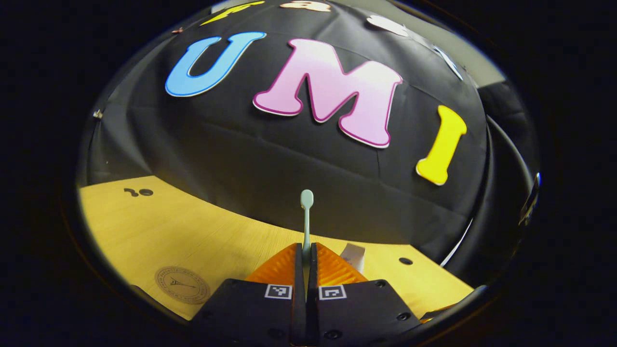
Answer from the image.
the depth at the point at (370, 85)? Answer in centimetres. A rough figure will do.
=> Roughly 33cm
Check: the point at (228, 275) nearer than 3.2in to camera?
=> No
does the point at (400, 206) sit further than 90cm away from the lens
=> No
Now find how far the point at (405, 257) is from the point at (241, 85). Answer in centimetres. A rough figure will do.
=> Roughly 75cm
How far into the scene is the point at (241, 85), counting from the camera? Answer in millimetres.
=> Roughly 299mm
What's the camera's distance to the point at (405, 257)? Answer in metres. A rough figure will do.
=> Roughly 0.37m
